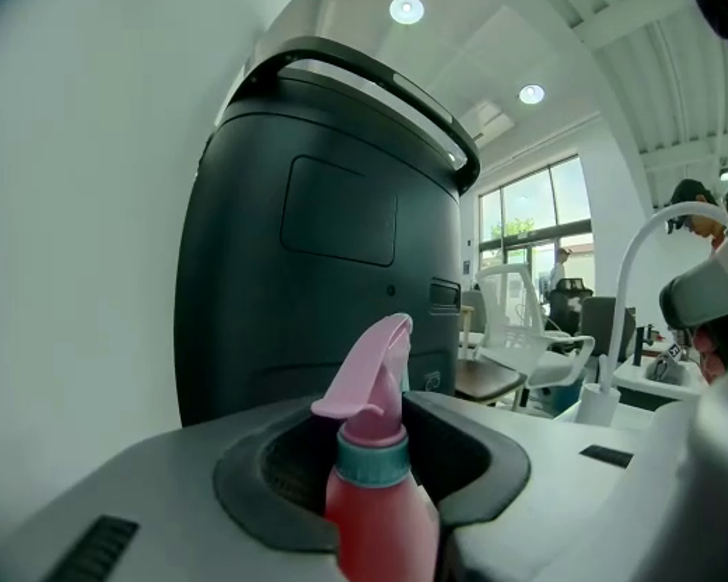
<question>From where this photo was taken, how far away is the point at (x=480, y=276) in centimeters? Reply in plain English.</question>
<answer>114.5 cm or so.</answer>
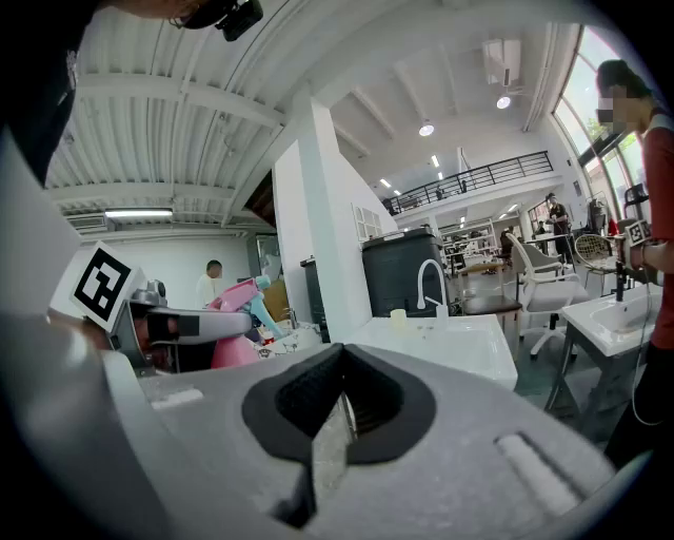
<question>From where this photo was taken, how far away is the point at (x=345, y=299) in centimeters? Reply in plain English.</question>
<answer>92.1 cm or so.</answer>
